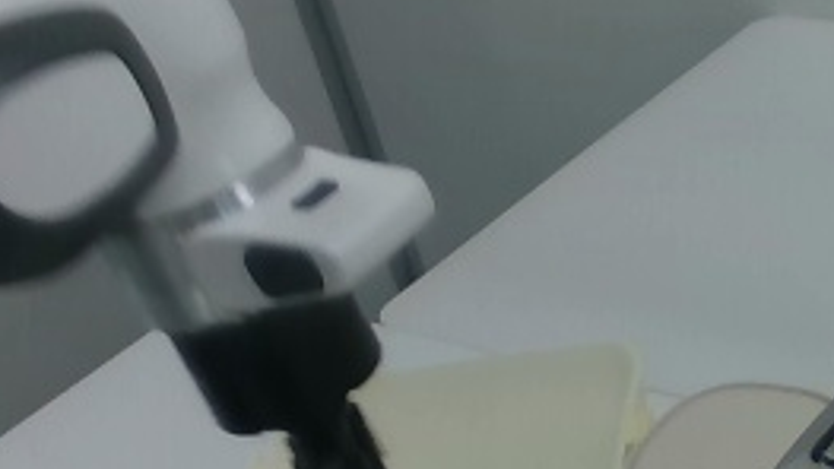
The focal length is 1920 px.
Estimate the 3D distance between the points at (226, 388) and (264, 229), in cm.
8.1
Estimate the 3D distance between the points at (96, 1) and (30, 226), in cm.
9.1
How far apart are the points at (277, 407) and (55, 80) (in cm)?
16.9
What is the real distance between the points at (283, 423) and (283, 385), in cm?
1.6
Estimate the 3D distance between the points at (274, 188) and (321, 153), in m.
0.033
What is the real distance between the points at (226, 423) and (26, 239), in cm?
14.8
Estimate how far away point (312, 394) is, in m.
0.767
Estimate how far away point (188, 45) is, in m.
0.708
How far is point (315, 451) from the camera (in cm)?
77.5
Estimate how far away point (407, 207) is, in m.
0.736
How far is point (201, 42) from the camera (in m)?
0.713
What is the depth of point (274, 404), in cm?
76.5
